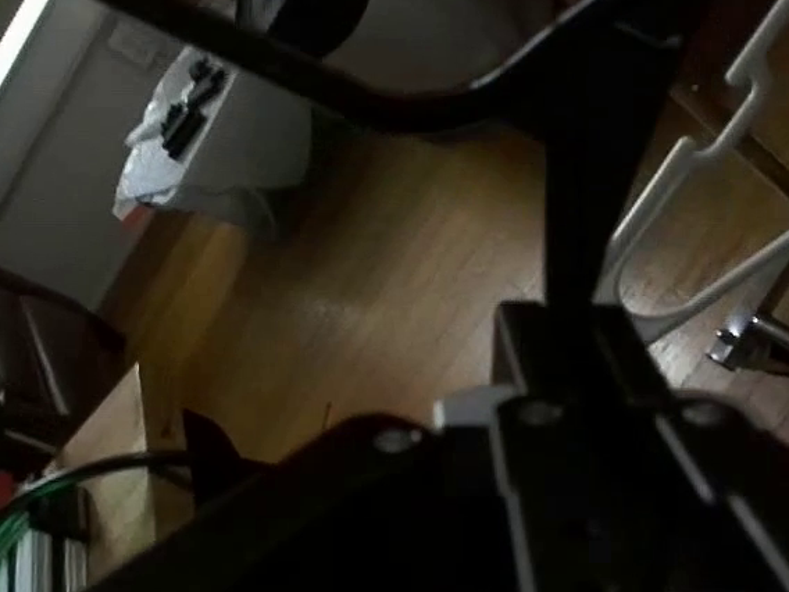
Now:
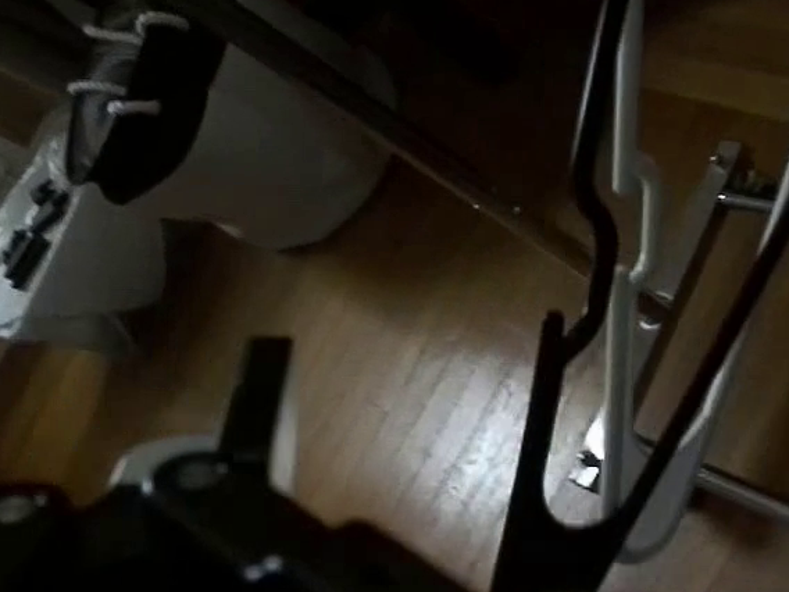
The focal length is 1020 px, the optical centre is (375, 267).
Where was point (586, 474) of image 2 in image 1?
[722, 351]
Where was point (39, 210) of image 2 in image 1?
[196, 86]
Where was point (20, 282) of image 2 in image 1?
[176, 153]
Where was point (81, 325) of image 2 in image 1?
[227, 200]
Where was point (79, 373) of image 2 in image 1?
[220, 247]
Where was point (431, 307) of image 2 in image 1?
hidden
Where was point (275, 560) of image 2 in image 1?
on the gripper
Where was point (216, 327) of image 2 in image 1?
[357, 208]
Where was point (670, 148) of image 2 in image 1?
out of view
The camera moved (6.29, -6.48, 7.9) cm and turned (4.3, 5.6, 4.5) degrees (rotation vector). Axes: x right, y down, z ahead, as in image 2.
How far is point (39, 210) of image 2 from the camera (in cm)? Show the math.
Same point in image 1: (196, 86)
Lens distortion: small
With the camera's turn undone = (196, 86) rotated by (-4.3, -5.6, -4.5) degrees = (83, 180)
Parallax in x = 83 − 39 = 44 px
Pixels from centre = 83 − 375 = -292 px
Depth = (focal length × move right − pixels from centre × move ahead) ÷ parallax = (1020 × 6.29 − (-292) × 7.9) ÷ 44 = (6415.8 − (-2306.8)) ÷ 44 = 8722.6 ÷ 44 = 198.2 cm
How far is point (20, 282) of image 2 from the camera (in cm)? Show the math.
Same point in image 1: (176, 153)
Lens distortion: small
With the camera's turn undone = (176, 153) rotated by (-4.3, -5.6, -4.5) degrees = (66, 248)
Parallax in x = 66 − 20 = 46 px
Pixels from centre = 66 − 375 = -309 px
Depth = (focal length × move right − pixels from centre × move ahead) ÷ parallax = (1020 × 6.29 − (-309) × 7.9) ÷ 46 = (6415.8 − (-2441.1)) ÷ 46 = 8856.9 ÷ 46 = 192.5 cm
